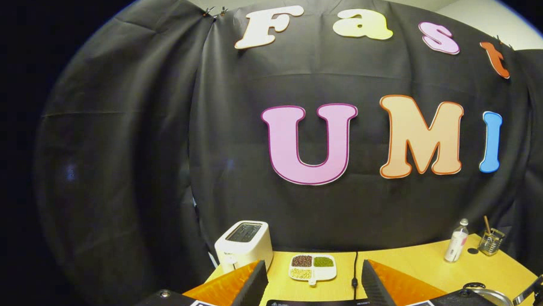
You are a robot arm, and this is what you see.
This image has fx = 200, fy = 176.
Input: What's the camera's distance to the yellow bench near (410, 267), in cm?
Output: 39 cm
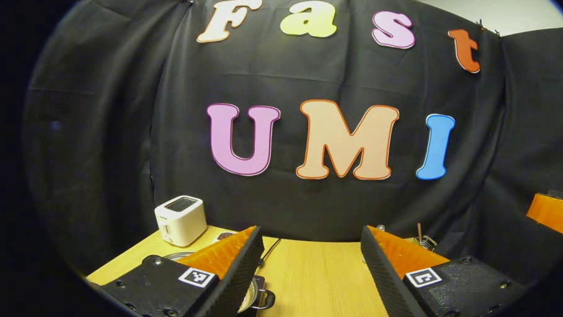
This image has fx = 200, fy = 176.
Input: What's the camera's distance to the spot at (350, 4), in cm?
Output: 54 cm
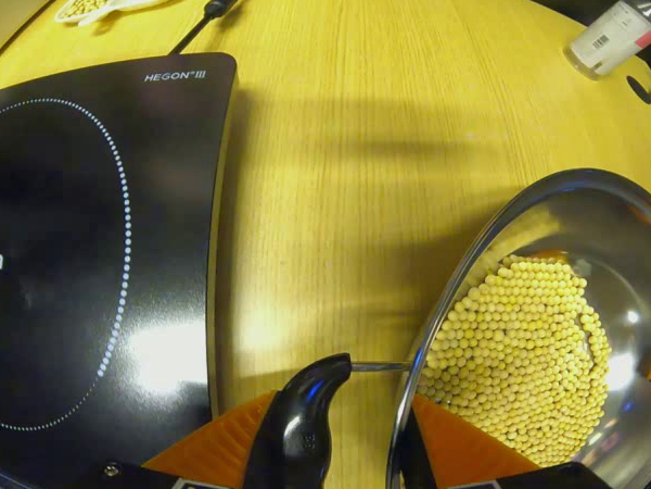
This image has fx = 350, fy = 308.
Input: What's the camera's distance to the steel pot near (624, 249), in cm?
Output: 16 cm
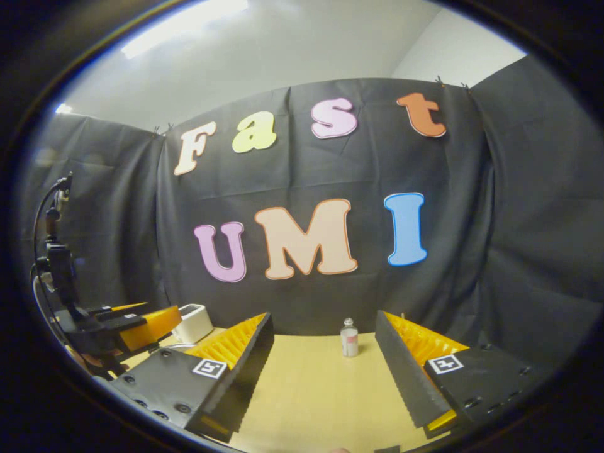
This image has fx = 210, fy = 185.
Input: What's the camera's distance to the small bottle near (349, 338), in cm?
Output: 58 cm
